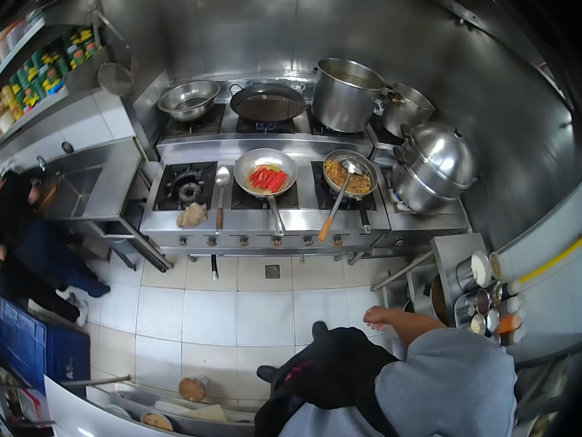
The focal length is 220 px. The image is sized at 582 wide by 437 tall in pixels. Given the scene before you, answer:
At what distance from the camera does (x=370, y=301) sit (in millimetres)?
1484

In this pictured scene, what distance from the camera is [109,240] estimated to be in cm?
102.4

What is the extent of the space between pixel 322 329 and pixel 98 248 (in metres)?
1.69

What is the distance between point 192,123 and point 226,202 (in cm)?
49.9

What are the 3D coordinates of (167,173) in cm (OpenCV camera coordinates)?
(-62.1, -23.4, 99.5)

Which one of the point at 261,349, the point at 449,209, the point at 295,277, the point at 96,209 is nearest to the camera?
the point at 96,209

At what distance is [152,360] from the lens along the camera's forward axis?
3.504 feet

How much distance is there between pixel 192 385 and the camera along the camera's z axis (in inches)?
34.60

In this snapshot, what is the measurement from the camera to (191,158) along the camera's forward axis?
111.0 cm

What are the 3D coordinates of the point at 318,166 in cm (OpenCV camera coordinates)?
(14.0, -26.2, 112.0)

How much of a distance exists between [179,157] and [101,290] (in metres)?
1.23

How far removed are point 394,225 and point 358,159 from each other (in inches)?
14.69

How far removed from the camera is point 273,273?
60.42 inches

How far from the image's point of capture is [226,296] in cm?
142.5

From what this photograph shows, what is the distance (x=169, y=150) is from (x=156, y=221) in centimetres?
44.8

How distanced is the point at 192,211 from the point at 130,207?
0.60 meters

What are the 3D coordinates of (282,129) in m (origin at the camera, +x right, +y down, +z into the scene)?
(-0.041, -0.470, 1.112)

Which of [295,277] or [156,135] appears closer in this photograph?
[156,135]

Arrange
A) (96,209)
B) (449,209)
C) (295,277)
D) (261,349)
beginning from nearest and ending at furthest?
(96,209), (449,209), (261,349), (295,277)

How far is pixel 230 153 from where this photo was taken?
114.9 cm

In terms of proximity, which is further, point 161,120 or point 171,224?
point 161,120

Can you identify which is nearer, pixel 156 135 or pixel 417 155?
pixel 417 155

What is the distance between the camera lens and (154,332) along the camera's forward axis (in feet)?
3.86
